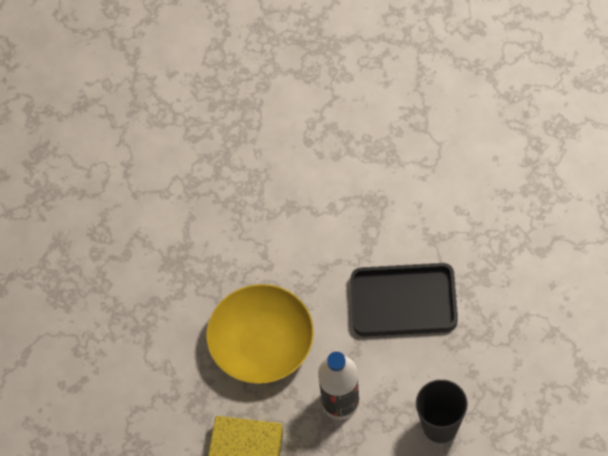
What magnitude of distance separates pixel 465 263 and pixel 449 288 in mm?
56

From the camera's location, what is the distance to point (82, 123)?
3312mm

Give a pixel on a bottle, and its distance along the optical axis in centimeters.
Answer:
[338,386], 290.1 centimeters

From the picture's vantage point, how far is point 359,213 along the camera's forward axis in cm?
319.7

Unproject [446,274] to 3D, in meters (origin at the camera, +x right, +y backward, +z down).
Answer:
(0.251, -3.132, 0.081)

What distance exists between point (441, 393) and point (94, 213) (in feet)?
2.382

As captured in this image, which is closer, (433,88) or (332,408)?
(332,408)

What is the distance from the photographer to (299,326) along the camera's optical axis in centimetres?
308.6

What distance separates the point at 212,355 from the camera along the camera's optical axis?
304.1 centimetres

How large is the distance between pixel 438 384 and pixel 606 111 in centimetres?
65.9

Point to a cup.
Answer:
[441, 409]

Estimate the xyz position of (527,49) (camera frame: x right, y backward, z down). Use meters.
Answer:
(0.417, -3.329, -0.332)

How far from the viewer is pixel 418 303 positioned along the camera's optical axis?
3.110 metres

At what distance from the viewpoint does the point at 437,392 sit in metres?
2.965

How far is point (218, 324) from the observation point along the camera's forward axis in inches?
121.53

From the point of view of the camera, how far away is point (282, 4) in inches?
133.99

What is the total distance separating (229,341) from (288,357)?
107 mm
